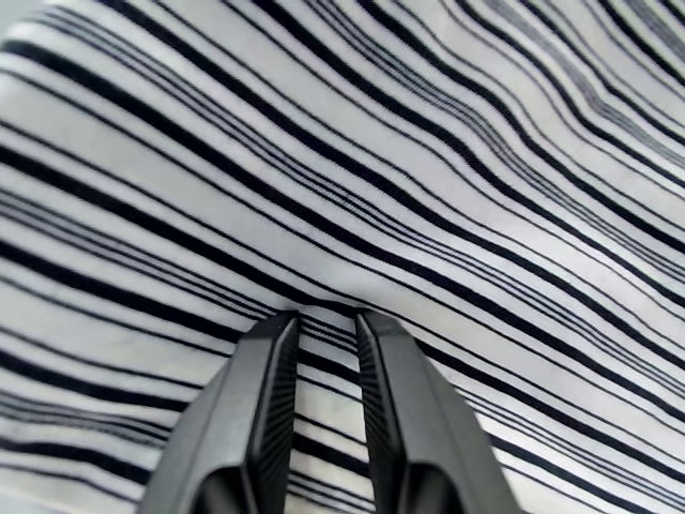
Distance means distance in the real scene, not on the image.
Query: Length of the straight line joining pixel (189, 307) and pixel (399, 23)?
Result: Roughly 9.9 cm.
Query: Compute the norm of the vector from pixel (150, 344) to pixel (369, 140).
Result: Roughly 8.4 cm.
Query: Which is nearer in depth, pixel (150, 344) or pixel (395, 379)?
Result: Pixel (395, 379).
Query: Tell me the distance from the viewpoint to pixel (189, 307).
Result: Roughly 9.0 cm.
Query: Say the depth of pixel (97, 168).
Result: Roughly 8.0 cm.
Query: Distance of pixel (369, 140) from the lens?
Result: Roughly 9.6 cm.
